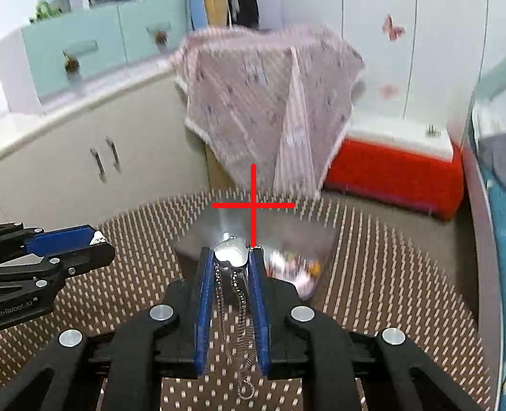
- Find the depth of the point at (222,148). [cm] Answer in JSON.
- {"answer_cm": 120.1}
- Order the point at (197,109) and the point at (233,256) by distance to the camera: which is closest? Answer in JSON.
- {"answer": "point at (233,256)"}
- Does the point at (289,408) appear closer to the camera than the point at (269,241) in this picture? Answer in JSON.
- {"answer": true}
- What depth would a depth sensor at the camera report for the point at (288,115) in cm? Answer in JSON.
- {"answer_cm": 94.3}
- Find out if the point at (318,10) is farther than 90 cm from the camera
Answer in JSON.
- {"answer": true}
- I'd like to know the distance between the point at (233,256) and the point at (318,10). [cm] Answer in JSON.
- {"answer_cm": 162.4}
